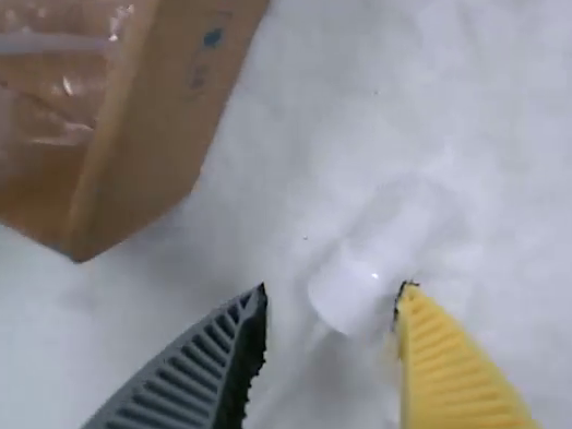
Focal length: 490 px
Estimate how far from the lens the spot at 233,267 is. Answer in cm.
It's about 17.1 centimetres away.
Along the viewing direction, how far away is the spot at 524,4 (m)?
Roughly 0.120 metres from the viewpoint.
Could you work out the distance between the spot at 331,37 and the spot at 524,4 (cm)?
I'd say 4.9 centimetres.
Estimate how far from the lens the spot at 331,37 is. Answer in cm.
About 13.8 centimetres from the camera.
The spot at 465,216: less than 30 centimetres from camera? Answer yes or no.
Yes.
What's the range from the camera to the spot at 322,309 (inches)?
It's 6.3 inches away.
